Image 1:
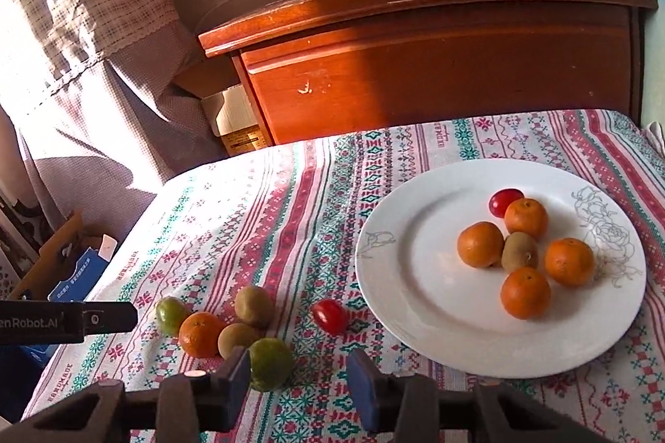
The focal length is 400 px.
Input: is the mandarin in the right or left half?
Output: Left.
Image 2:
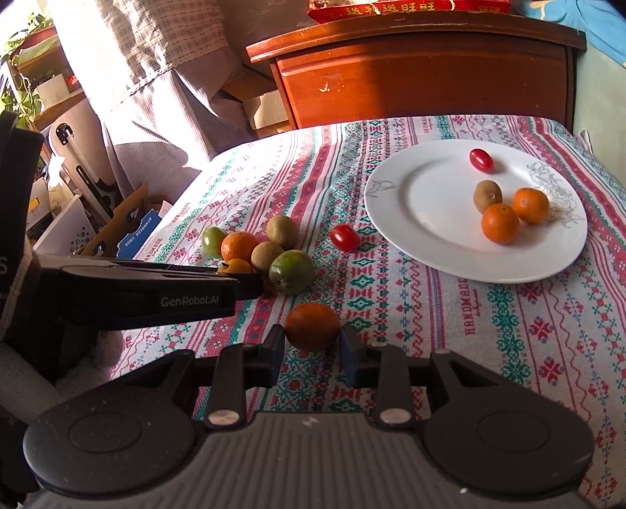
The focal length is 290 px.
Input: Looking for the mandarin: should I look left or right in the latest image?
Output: Right.
